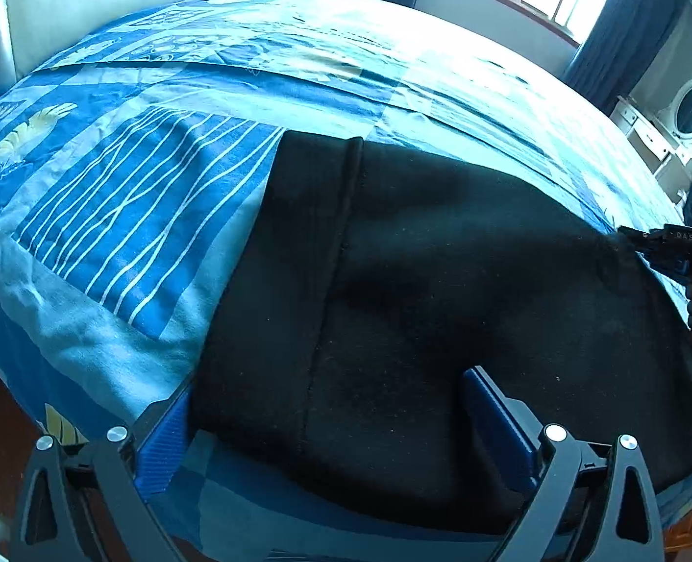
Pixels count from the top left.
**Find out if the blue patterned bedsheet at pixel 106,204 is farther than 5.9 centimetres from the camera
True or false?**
true

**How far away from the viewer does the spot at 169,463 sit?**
6.8 centimetres

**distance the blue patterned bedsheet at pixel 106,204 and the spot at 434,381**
18.6 centimetres

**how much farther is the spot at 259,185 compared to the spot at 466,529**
7.3 centimetres

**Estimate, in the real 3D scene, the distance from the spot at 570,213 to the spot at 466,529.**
19.0 centimetres

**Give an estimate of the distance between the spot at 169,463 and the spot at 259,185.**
13.6 centimetres

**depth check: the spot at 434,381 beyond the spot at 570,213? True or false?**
false

